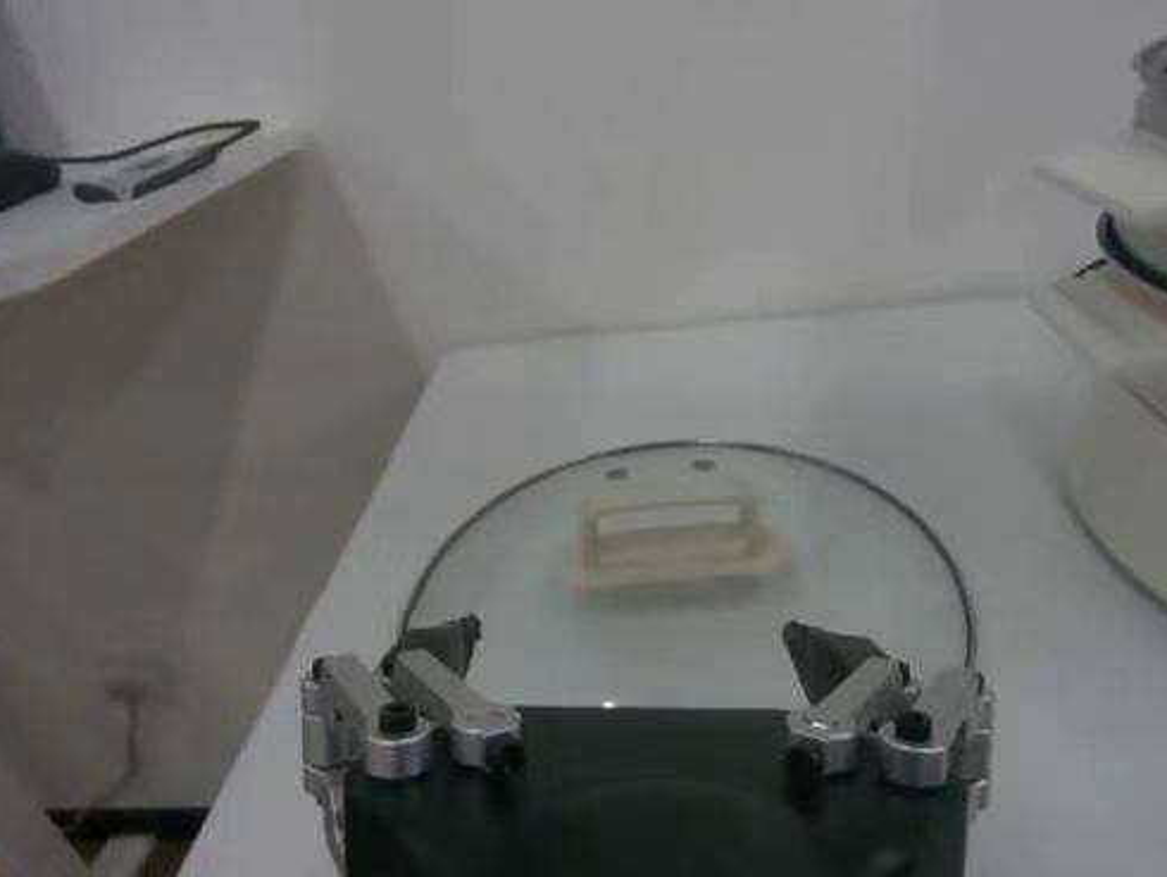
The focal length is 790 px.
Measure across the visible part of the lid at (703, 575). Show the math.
Actual size ≈ 28.3 cm
Edge pixels: (425, 575), (958, 575)
Size in pixels = 958 - 425 = 533 px
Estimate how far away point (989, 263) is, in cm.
64.4
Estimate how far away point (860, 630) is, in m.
0.369
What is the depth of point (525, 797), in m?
0.137
